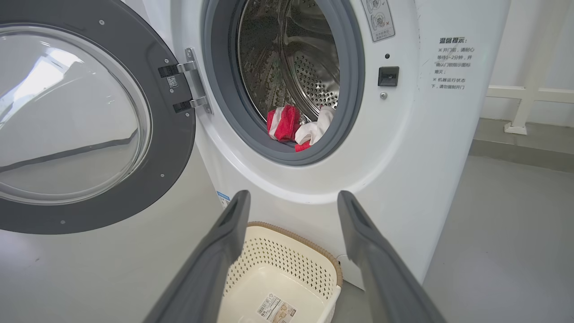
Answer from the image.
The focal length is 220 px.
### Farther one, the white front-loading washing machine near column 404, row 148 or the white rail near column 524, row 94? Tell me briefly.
the white rail

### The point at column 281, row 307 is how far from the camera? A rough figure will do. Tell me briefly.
Somewhere near 48 cm.

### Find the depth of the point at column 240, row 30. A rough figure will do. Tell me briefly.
It's roughly 42 cm from the lens.

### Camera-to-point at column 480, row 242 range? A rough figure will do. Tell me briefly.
55 cm from the camera.

